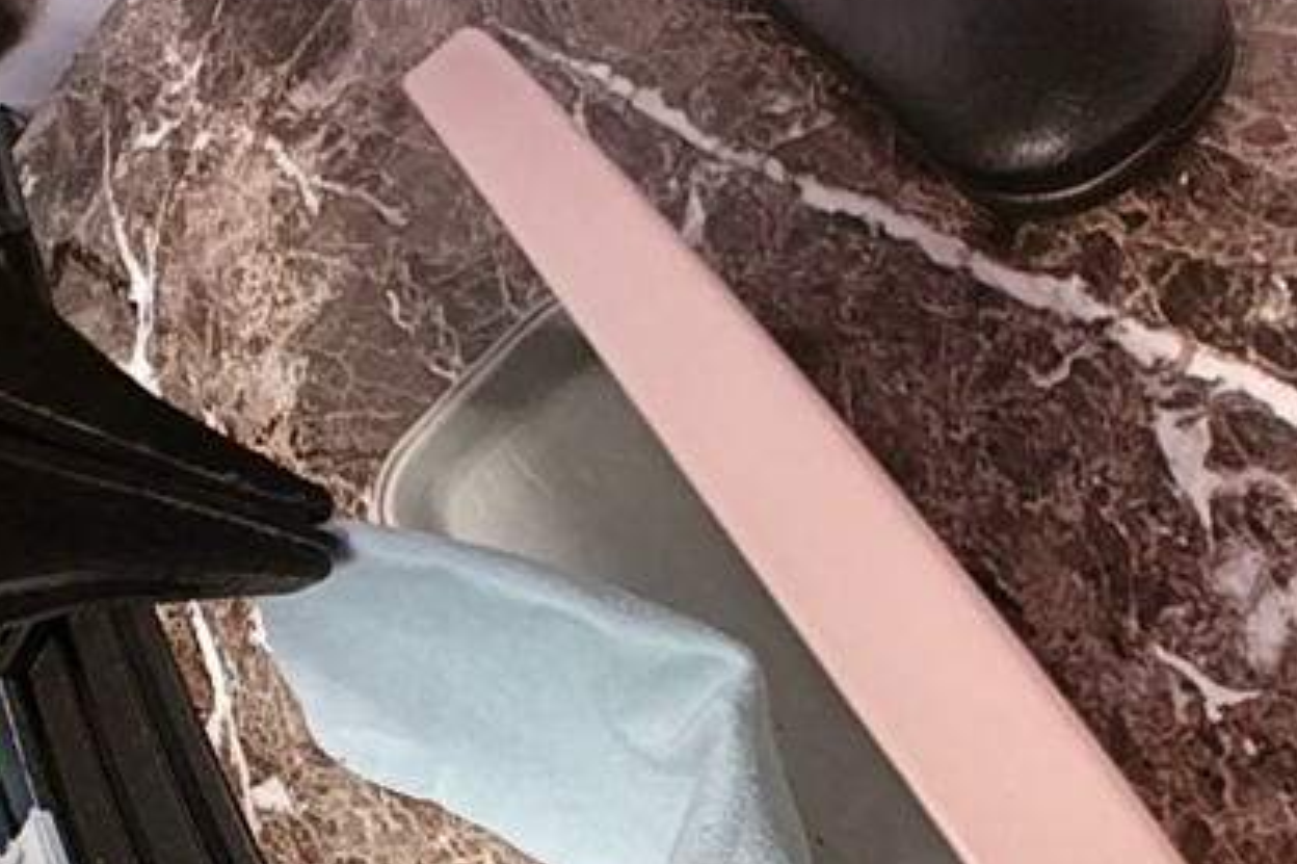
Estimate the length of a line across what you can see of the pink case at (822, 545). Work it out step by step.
Real span: about 1.5 cm
Edges: (769, 584), (900, 490)
Apparent span = sqrt((900 - 769)^2 + (584 - 490)^2) = 161 px
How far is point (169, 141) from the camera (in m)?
0.33
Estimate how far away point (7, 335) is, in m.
0.10
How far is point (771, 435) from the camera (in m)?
0.10
